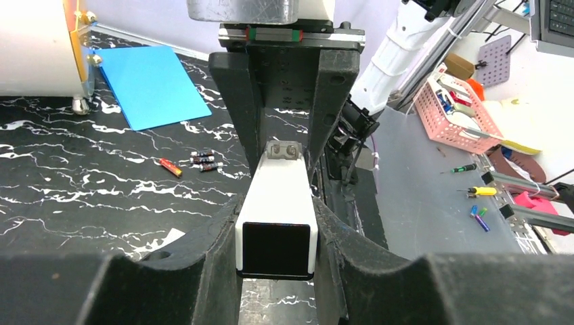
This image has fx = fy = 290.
[request] Let me check the distance from the point at (556, 166) to the point at (511, 107). Measure in meters. Digits only.
[reply] 0.65
[request] Is the camera more than 0.3 m away from the point at (224, 76)? Yes or no?
[reply] no
[request] How far off is the point at (511, 107) from whoever took this picture, in meters? Digits only.
[reply] 2.44
